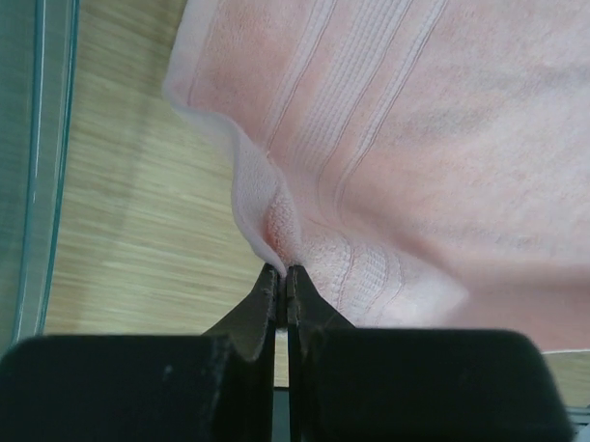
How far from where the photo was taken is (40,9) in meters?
0.178

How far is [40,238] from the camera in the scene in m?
0.240

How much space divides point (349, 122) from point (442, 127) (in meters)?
0.071

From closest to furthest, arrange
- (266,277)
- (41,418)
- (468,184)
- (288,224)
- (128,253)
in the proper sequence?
(41,418), (266,277), (288,224), (128,253), (468,184)

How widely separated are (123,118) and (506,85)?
249mm

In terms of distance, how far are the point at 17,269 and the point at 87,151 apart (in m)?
0.100

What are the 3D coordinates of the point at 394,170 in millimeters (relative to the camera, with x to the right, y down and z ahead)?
(72, -37, 276)

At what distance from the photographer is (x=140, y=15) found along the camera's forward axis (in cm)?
18.9

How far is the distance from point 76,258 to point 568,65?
1.179 feet

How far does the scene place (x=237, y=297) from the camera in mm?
312

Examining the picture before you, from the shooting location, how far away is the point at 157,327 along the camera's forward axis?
1.008 feet

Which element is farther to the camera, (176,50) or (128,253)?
(128,253)

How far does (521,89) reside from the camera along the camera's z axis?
26.2 cm

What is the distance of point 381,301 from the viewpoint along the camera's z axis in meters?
0.263

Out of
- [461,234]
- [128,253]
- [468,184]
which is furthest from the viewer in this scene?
[461,234]

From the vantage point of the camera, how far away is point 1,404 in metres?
0.030

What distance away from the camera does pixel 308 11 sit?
206 mm

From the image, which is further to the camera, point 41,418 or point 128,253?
point 128,253

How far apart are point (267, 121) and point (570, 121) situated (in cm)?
23.0

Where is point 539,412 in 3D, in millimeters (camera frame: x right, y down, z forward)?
(19, 15, 30)

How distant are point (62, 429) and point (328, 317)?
66mm

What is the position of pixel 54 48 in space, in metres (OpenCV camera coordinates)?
(-0.120, -0.086, 0.187)

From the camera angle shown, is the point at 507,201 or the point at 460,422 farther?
the point at 507,201
